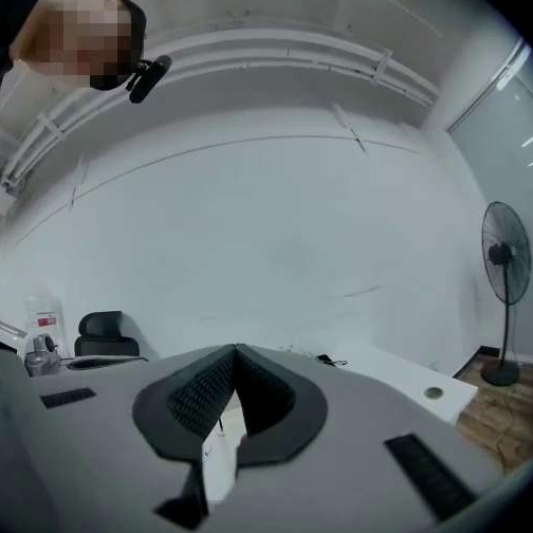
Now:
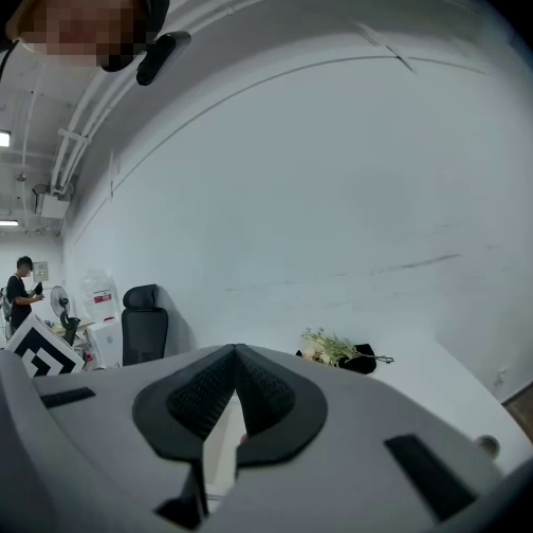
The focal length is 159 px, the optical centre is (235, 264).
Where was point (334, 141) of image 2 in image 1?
[300, 204]
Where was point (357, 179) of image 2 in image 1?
[314, 235]
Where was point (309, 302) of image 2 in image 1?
[278, 326]
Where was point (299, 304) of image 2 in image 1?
[271, 327]
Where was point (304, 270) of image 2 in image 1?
[274, 300]
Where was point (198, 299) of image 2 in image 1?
[172, 328]
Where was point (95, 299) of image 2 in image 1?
[39, 322]
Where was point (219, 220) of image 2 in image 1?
[201, 254]
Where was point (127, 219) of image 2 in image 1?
[88, 235]
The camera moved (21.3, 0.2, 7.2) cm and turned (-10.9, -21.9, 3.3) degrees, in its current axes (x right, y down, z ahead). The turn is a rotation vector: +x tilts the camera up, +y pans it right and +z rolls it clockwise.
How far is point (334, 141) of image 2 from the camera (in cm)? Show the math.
Match in image 1: (300, 204)
Lens distortion: too large to triangulate
Estimated depth ≈ 49.8 cm
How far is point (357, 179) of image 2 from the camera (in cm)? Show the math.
Match in image 1: (314, 235)
Lens distortion: too large to triangulate
Estimated depth ≈ 47.6 cm
